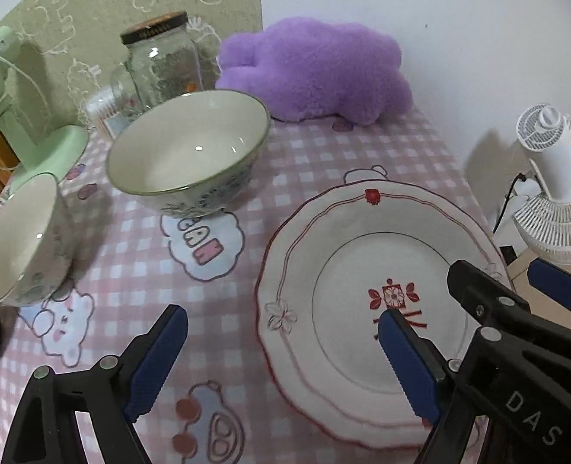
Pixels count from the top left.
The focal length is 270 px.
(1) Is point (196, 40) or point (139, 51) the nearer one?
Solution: Point (139, 51).
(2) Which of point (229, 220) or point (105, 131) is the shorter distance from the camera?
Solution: Point (229, 220).
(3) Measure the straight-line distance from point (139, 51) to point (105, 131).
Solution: 11.7 centimetres.
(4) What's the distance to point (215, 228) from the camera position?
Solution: 20.6 centimetres.
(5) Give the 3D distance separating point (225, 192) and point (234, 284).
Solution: 6.4 centimetres.
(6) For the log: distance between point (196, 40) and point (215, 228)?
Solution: 26.3 centimetres.
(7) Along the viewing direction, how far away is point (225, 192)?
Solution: 16.3 centimetres.
